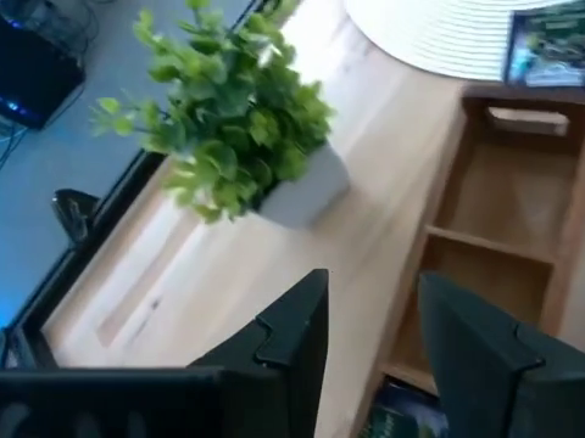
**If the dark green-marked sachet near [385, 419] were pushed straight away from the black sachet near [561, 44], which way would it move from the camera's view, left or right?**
left

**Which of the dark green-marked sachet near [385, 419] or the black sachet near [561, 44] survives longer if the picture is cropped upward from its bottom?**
the black sachet

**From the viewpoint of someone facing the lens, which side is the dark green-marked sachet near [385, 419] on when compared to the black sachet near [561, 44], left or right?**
right

